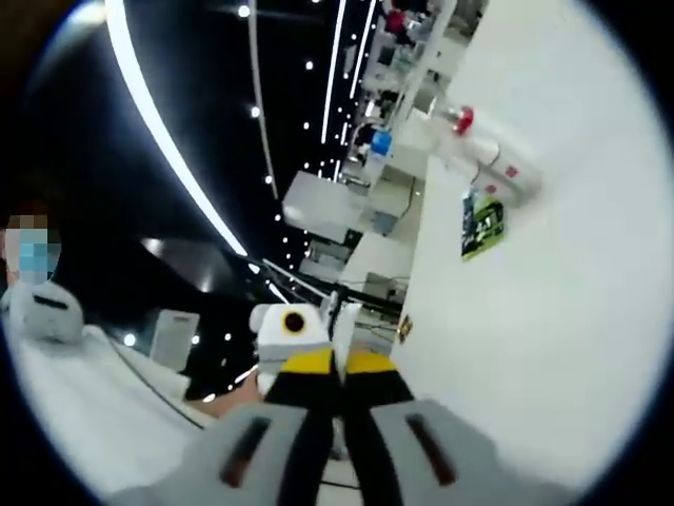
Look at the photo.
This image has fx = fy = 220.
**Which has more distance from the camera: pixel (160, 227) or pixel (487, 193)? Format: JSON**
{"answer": "pixel (160, 227)"}

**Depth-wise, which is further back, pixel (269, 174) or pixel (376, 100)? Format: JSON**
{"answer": "pixel (376, 100)"}

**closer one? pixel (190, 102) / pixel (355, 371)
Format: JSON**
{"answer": "pixel (355, 371)"}

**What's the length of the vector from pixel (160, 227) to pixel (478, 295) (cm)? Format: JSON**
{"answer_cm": 271}

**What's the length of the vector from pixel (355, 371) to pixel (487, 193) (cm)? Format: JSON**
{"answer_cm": 28}

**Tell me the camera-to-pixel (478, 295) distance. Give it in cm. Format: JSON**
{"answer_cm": 27}

